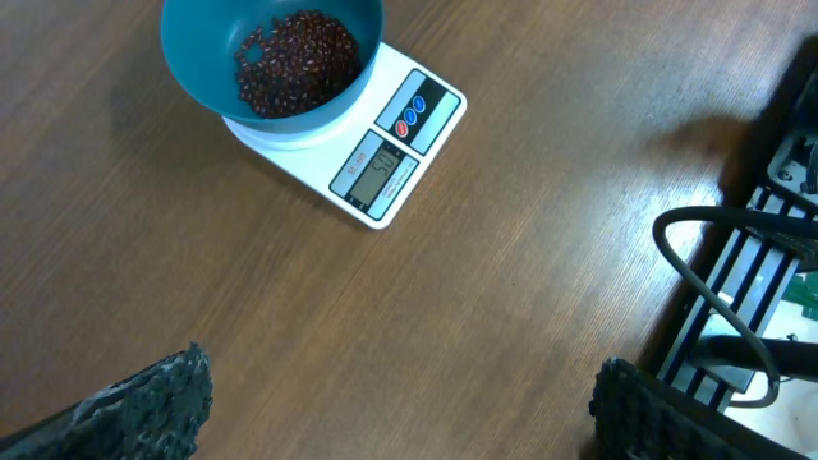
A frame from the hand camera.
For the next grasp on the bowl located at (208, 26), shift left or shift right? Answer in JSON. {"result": "left"}
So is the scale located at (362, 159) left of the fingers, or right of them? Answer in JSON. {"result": "left"}
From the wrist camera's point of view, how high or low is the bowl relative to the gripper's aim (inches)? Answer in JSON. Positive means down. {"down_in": -2.9}
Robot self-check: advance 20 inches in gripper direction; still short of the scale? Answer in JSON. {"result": false}
